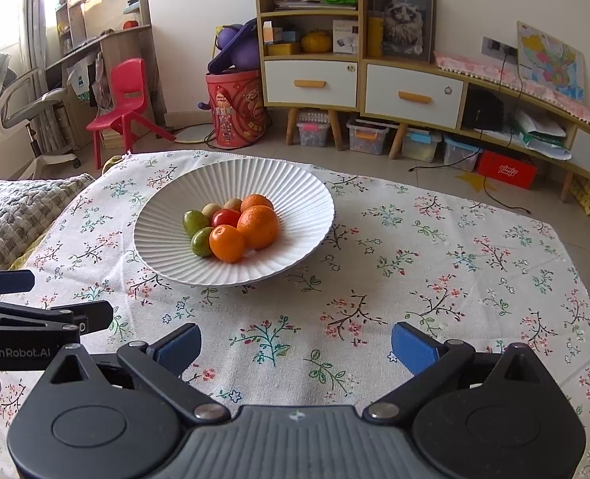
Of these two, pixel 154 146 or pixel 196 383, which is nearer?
pixel 196 383

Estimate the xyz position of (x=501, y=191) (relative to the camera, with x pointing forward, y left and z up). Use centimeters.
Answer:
(95.6, -82.1, 20.3)

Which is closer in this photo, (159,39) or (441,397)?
(441,397)

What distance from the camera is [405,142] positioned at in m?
1.082

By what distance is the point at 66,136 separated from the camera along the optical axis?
1.481 meters

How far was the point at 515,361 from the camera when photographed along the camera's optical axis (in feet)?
0.219

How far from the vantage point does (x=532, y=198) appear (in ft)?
3.050

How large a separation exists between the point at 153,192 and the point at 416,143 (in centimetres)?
101.6

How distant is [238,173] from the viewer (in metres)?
0.360

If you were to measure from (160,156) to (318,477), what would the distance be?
0.508 meters

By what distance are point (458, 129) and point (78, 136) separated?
85.28 inches

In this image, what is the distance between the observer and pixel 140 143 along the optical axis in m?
1.410

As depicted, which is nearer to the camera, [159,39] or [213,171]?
[213,171]

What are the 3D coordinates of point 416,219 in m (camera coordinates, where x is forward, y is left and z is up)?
(0.341, -0.149, 0.026)

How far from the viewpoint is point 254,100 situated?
115.1 cm

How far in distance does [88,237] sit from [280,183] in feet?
0.874

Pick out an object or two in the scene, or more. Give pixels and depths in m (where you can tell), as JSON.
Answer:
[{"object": "red tomato", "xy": [225, 218]}, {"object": "white ribbed plate", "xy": [298, 185], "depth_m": 0.334}, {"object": "floral tablecloth", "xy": [457, 273], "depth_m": 0.272}]

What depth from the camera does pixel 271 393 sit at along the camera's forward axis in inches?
7.42
